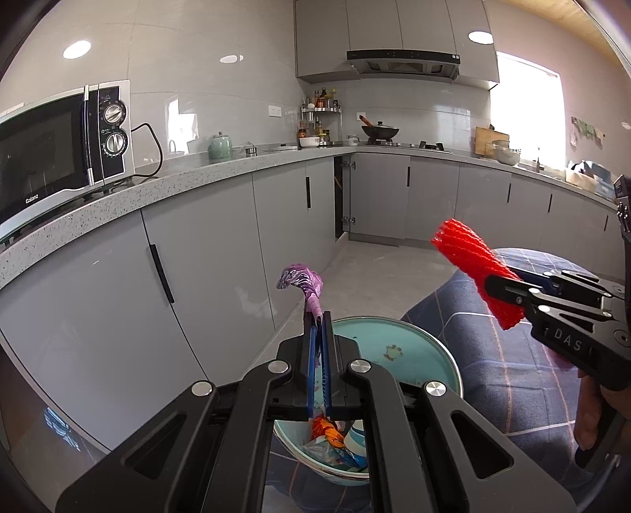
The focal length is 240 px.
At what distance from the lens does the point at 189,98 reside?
0.93 meters

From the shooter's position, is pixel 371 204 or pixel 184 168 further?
pixel 371 204

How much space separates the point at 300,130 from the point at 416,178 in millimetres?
1107

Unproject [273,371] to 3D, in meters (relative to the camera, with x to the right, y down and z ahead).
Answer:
(-0.014, 0.038, 0.076)

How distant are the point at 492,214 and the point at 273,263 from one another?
5.383ft

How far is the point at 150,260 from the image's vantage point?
0.43 meters

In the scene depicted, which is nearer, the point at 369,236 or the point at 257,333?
the point at 257,333

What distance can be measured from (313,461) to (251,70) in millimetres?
1895

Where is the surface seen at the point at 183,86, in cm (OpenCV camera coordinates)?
(-67.5, -87.9, 86.4)

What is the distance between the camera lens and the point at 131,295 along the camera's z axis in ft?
1.28

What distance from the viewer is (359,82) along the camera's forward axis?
1.87m

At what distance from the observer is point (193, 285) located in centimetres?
56.1

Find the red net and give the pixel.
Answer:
(473, 272)

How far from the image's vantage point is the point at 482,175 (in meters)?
1.39

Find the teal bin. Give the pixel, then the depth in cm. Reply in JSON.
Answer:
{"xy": [410, 347], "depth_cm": 30.5}

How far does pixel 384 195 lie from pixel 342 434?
1719 mm

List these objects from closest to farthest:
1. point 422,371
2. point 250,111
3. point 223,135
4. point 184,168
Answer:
point 422,371
point 184,168
point 223,135
point 250,111

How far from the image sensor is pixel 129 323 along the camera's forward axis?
0.39 m

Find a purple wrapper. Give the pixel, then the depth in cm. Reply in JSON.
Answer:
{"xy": [304, 282], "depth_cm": 14.4}

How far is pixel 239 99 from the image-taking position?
126.2cm
